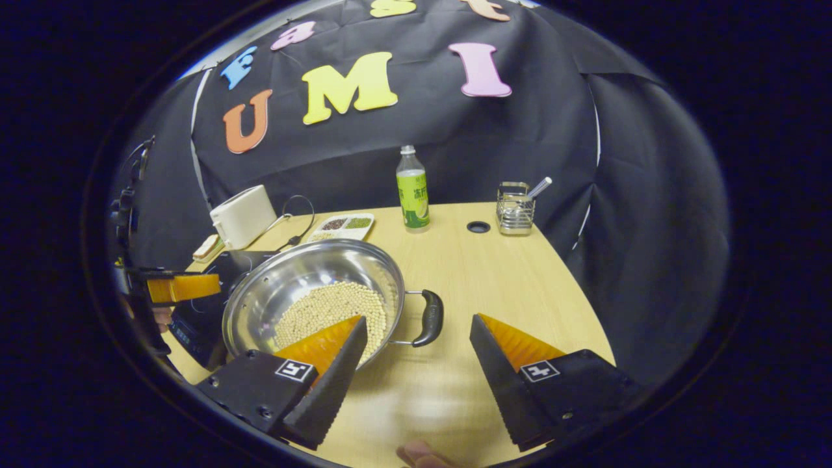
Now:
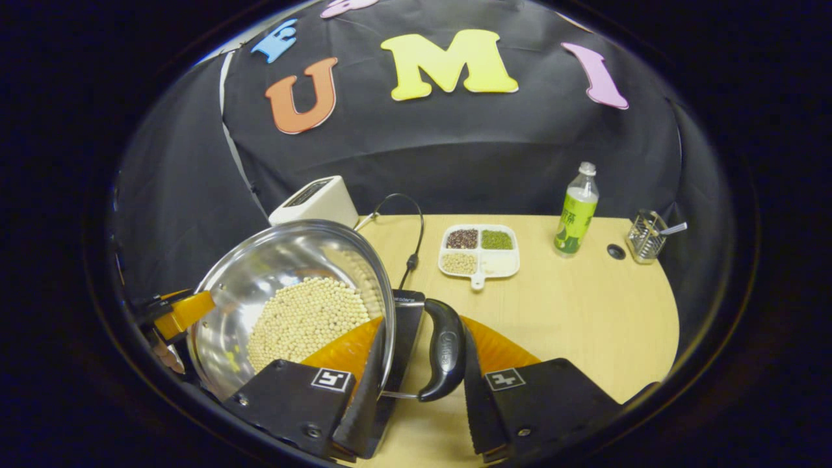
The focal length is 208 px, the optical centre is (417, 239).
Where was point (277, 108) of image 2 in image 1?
[229, 132]
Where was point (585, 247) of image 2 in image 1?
[441, 223]
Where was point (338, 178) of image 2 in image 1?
[260, 186]
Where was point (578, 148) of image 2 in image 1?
[456, 143]
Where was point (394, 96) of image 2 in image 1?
[305, 121]
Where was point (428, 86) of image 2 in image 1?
[328, 110]
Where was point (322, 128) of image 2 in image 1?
[257, 149]
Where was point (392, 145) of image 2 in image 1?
[303, 160]
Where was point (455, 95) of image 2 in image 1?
[349, 114]
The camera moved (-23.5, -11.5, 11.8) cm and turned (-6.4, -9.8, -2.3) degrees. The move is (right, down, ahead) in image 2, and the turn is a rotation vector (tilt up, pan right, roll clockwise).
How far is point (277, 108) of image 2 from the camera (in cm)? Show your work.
Match in image 1: (229, 132)
Lens distortion: too large to triangulate
Depth by eye ~ 43.6 cm
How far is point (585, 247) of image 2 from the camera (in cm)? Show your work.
Match in image 1: (441, 223)
Lens distortion: too large to triangulate
Depth by eye ~ 36.2 cm
